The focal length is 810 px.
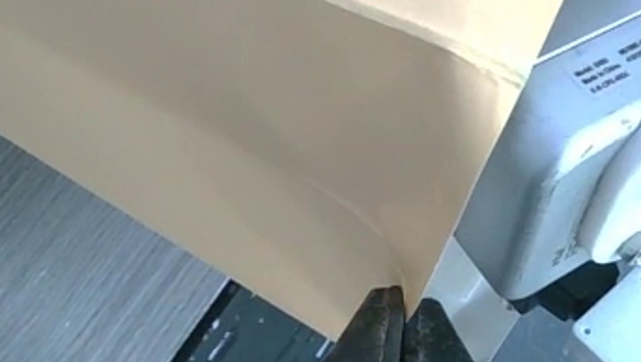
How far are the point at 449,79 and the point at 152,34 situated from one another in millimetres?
53

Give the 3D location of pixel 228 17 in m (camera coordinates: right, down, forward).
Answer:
(-0.012, -0.022, 0.114)

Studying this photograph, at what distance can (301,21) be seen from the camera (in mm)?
105

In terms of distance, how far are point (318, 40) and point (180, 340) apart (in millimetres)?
283

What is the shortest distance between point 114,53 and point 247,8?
1.54 inches

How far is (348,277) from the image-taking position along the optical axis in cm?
14.3

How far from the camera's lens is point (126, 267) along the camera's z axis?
353 mm

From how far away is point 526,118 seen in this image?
3.95 inches

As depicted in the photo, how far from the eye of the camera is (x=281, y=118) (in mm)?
123

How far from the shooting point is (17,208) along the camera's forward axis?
33.0 cm

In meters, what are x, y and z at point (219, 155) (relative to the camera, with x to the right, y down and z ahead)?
(-0.017, -0.004, 0.143)

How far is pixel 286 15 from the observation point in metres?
0.106

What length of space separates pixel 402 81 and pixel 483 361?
1.298 ft

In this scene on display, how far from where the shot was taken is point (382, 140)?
0.112 metres

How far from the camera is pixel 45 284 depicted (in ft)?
1.102

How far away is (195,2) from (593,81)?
0.056 meters

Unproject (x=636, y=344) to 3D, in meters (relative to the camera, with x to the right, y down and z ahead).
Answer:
(0.051, 0.027, 0.125)
